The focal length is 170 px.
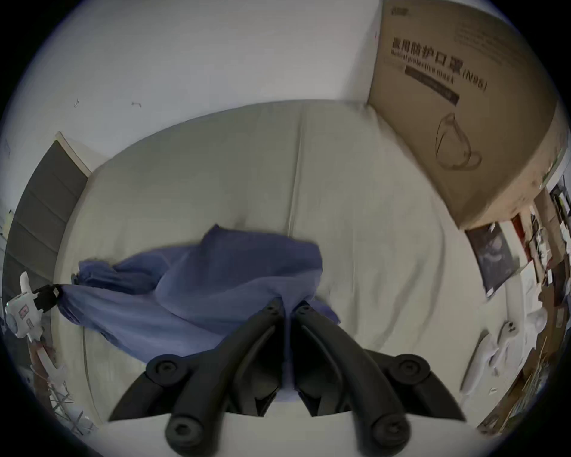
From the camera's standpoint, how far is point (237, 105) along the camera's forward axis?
1.668 feet

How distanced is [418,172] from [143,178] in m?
0.726

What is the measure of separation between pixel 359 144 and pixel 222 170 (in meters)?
0.324

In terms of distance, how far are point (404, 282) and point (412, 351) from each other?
0.109 metres

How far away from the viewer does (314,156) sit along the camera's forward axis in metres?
0.337

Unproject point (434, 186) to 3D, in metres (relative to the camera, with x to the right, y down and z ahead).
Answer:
(0.357, -0.100, 0.299)

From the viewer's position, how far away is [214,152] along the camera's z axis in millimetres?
370

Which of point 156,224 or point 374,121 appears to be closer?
point 156,224

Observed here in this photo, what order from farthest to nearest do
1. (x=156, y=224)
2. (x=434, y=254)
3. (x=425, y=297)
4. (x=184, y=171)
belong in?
(x=184, y=171)
(x=156, y=224)
(x=434, y=254)
(x=425, y=297)

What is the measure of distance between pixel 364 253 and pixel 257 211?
0.181m

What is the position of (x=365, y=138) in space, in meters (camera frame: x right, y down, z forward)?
(0.208, -0.234, 0.375)

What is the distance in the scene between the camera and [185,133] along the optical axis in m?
0.448

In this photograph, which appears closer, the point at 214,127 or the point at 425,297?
the point at 425,297

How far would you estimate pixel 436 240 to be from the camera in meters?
0.236

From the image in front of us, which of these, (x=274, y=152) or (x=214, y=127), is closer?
(x=274, y=152)

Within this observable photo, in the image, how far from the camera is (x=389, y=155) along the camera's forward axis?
13.47 inches

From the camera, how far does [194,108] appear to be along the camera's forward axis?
485 millimetres

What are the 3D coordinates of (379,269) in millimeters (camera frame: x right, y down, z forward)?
(137, 59, 222)

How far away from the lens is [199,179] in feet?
1.076

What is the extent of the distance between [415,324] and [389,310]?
0.181 feet

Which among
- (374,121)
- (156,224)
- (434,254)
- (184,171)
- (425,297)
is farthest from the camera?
(374,121)

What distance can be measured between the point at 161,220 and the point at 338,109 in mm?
593

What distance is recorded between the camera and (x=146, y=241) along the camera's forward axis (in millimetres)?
266
